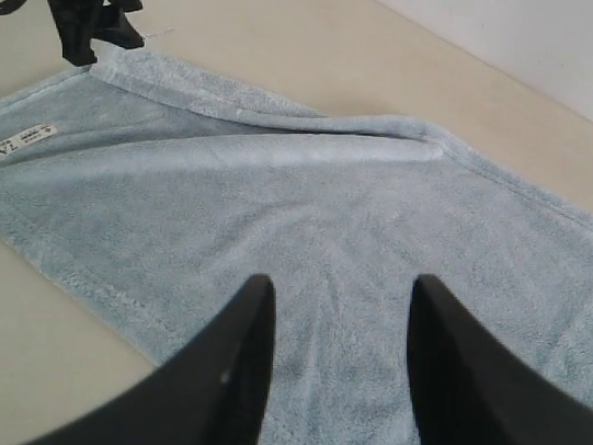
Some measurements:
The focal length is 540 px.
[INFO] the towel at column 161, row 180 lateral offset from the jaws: 0.168 m left
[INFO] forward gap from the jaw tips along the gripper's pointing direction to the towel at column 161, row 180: 0.366 m
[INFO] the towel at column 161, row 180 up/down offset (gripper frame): 0.113 m down
